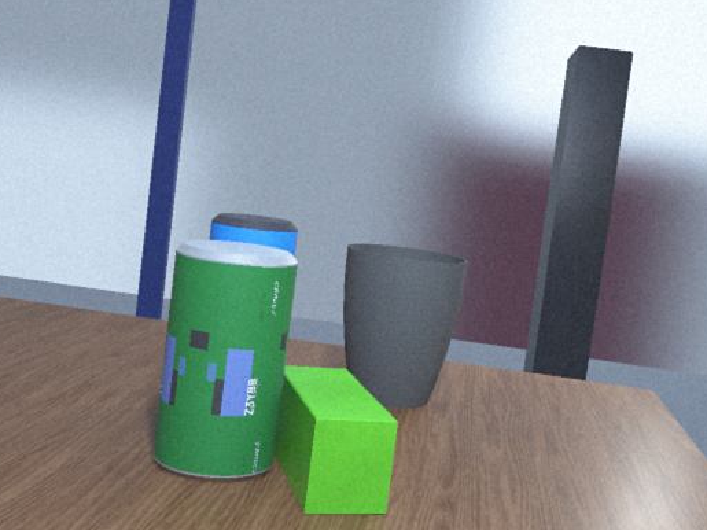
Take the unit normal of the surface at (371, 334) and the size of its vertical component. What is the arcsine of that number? 8°
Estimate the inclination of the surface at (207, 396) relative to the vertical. 0°
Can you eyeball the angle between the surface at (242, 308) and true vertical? 0°
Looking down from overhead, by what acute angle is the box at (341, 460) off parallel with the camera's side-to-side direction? 75°
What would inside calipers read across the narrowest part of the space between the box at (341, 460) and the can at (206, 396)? 4 mm
